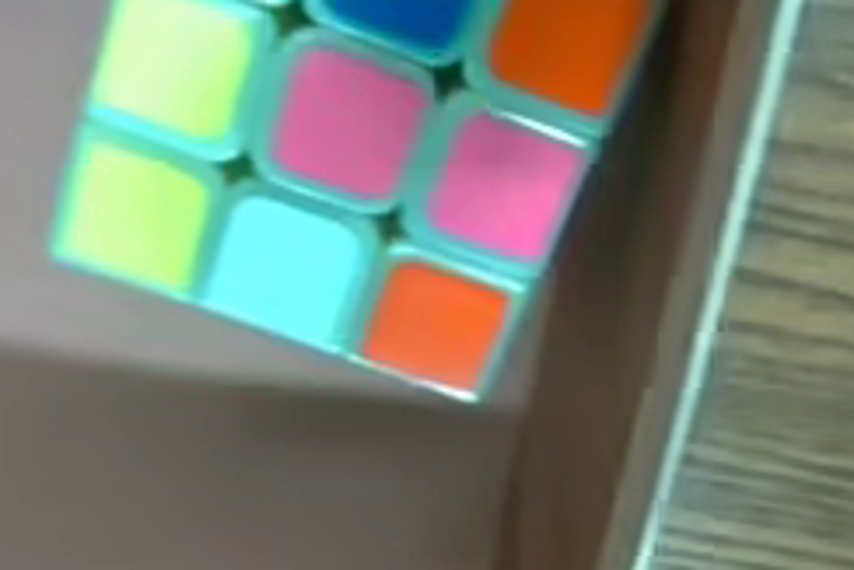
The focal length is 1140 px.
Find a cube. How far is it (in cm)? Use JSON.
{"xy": [362, 82], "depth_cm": 12.7}
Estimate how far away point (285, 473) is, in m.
0.214
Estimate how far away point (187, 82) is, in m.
0.127
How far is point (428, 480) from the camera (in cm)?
21.5
